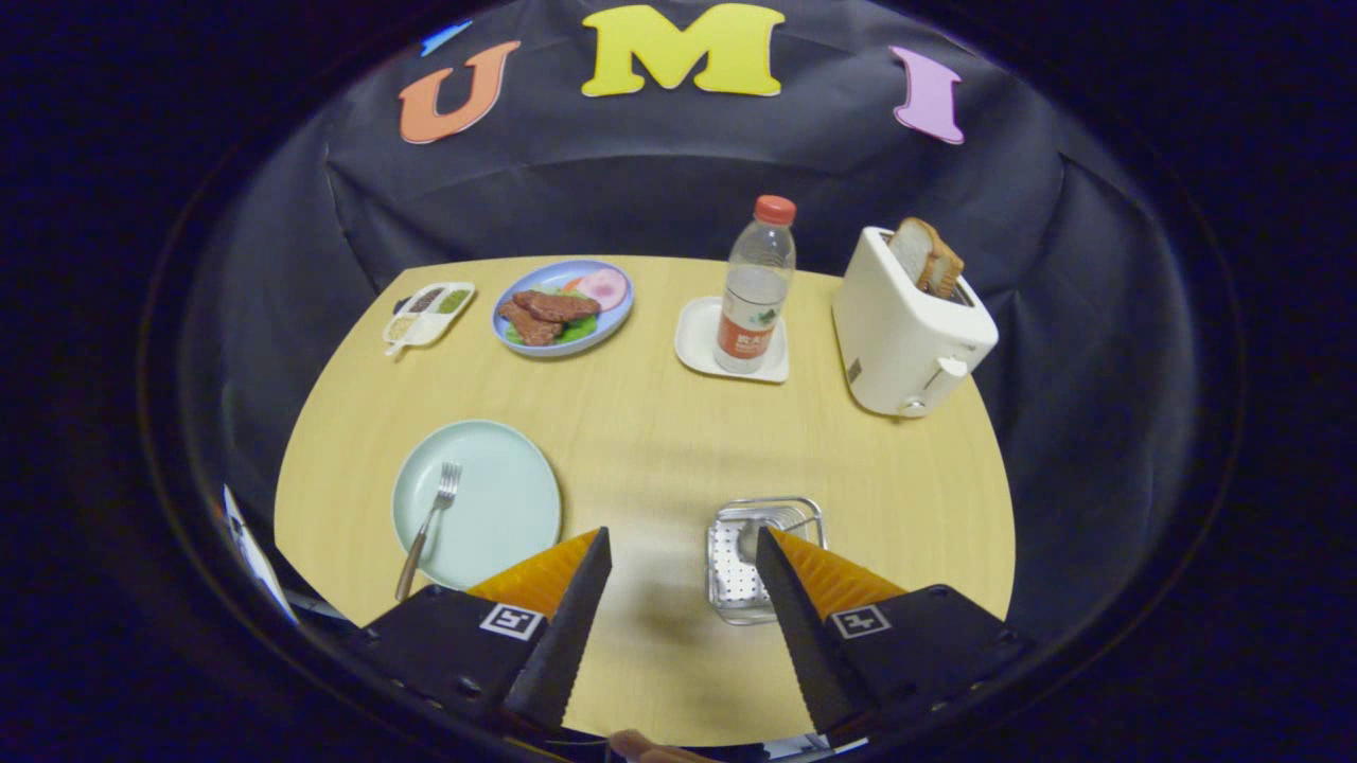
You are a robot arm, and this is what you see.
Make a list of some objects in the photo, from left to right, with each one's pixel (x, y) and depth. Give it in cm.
1. fork: [451, 473]; 29.6 cm
2. light green plate: [506, 510]; 28.2 cm
3. brown cooked meat: [533, 332]; 39.7 cm
4. bread slice: [539, 583]; 8.9 cm
5. brown cooked meat: [543, 306]; 41.7 cm
6. blue plate: [557, 274]; 49.6 cm
7. white square plate: [699, 321]; 45.2 cm
8. metal wire basket: [737, 592]; 24.8 cm
9. plastic water bottle: [761, 264]; 26.5 cm
10. bread slice: [832, 583]; 8.9 cm
11. white toaster: [903, 348]; 27.2 cm
12. bread slice: [934, 268]; 27.0 cm

